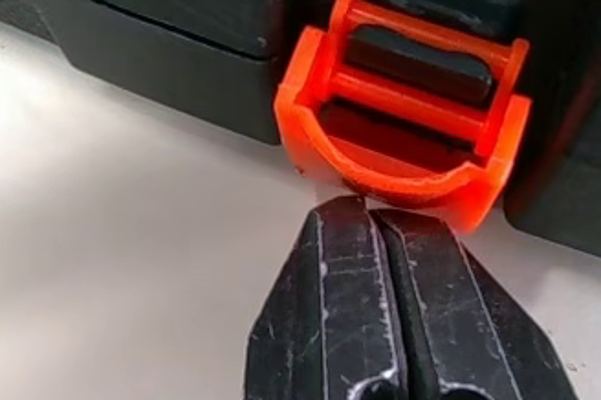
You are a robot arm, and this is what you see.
[request] Which half of the photo would you search to find the orange latch, left or right?
(A) left
(B) right
[reply] (B)
[request] Suppose the image is mirrored so that its left and right trade places. Is the orange latch then on the left or right side?
(A) right
(B) left
[reply] (B)
